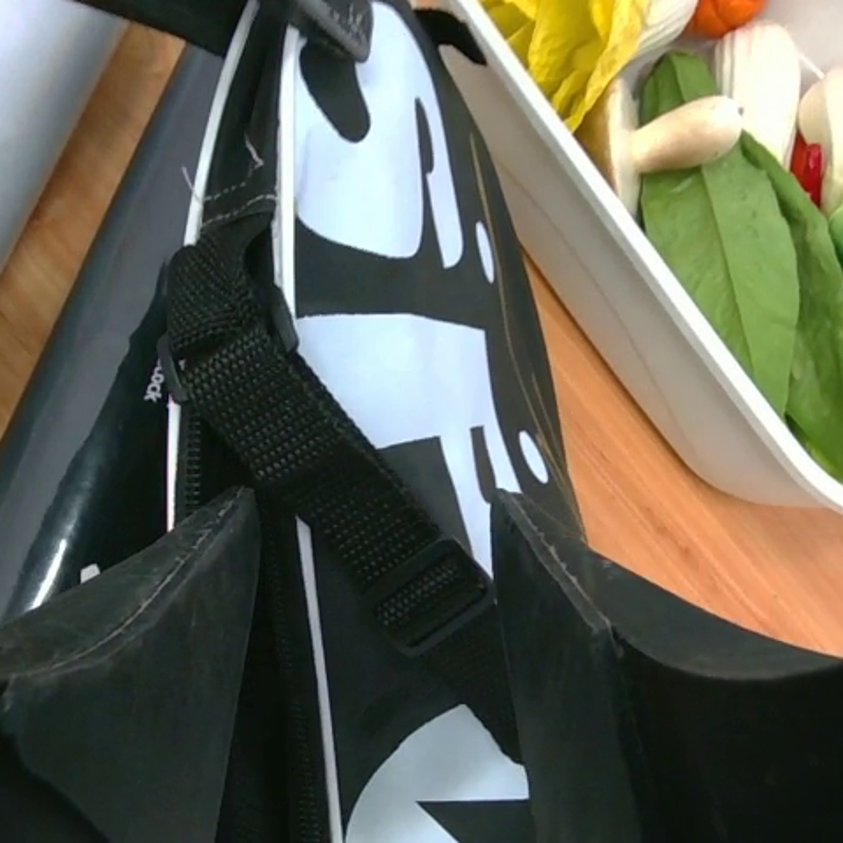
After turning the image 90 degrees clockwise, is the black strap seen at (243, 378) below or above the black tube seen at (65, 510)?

below

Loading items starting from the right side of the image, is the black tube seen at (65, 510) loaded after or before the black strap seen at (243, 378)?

after

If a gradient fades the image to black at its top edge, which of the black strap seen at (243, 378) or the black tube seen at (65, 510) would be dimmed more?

the black strap

